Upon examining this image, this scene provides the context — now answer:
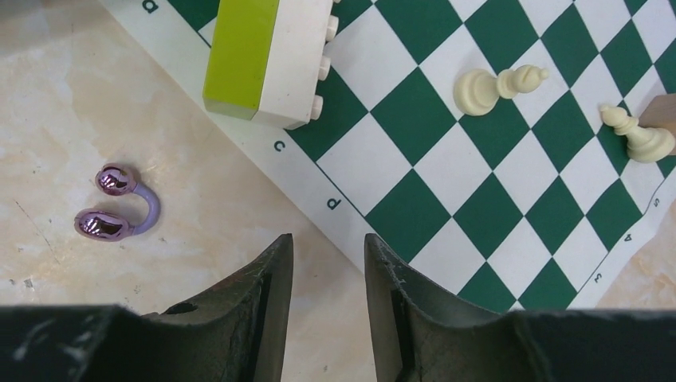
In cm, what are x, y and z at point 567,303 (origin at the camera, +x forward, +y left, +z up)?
(22.7, -15.3, -7.4)

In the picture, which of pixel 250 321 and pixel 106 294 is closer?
pixel 250 321

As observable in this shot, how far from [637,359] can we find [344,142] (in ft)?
0.47

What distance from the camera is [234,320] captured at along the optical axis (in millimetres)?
61

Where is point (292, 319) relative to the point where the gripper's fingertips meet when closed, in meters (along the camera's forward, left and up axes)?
(0.018, 0.018, -0.041)

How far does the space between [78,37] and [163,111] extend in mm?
39

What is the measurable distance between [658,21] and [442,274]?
0.758 ft

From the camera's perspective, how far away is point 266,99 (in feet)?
0.41

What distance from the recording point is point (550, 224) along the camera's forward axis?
21.6 cm

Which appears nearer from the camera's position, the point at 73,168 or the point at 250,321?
the point at 250,321

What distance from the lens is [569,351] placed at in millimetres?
31

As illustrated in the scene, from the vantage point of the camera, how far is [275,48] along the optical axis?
0.12 meters

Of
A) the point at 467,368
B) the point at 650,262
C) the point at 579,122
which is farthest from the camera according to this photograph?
the point at 650,262

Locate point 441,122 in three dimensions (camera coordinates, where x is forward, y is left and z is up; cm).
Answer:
(18.4, -5.5, 3.8)

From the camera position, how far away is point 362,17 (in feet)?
0.54

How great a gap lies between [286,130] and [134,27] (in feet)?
0.24

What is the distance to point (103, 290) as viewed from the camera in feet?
0.46

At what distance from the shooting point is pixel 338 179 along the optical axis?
0.17 m

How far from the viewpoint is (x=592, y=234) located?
22.9 centimetres

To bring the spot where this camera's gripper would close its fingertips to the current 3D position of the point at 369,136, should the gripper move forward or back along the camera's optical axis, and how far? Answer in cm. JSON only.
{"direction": "forward", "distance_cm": 2.2}

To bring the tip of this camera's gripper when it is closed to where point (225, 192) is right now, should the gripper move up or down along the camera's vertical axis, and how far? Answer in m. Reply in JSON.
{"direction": "up", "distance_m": 0.021}

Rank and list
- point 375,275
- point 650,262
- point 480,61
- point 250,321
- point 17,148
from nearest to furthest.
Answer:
point 250,321 → point 375,275 → point 17,148 → point 480,61 → point 650,262

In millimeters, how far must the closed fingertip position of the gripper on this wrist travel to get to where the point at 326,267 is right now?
27

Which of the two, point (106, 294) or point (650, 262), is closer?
point (106, 294)

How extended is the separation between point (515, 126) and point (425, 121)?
2.40 inches

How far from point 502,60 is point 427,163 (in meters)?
0.07

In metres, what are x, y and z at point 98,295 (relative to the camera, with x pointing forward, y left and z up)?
(0.140, 0.098, -0.042)
